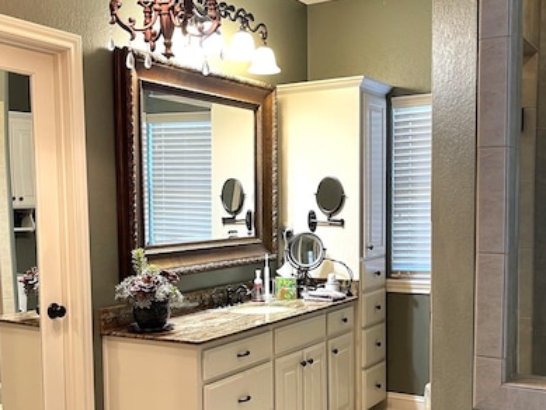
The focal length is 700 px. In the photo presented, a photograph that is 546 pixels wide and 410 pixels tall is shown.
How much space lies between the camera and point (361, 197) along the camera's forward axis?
4289 mm

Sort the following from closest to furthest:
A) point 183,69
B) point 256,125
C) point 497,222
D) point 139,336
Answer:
point 497,222
point 139,336
point 183,69
point 256,125

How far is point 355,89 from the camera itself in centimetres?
426

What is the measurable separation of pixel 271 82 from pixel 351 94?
0.56m

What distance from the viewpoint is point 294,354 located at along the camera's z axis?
359cm

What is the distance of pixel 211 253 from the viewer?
387 cm

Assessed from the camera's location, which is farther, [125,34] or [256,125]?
[256,125]

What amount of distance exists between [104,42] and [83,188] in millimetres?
686

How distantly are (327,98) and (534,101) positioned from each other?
1.98m

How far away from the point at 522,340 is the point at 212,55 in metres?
2.43

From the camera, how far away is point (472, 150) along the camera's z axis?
209 cm

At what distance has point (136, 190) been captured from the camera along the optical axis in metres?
3.28

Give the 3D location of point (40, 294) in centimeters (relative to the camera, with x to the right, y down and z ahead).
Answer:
(-98, 38, 293)

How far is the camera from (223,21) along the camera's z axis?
409cm

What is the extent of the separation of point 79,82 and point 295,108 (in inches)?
68.4

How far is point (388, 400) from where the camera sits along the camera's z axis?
4.63m

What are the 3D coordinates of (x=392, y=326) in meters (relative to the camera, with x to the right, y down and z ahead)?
(0.80, 0.81, 4.62)

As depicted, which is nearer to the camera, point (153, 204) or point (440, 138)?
point (440, 138)

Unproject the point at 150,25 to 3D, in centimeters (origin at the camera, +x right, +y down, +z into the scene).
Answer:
(-49, -72, 288)

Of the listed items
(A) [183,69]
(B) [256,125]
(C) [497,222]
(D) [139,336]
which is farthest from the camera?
(B) [256,125]

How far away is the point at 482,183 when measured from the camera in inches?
81.0

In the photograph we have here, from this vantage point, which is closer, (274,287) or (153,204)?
(153,204)

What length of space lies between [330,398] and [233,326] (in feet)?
3.35
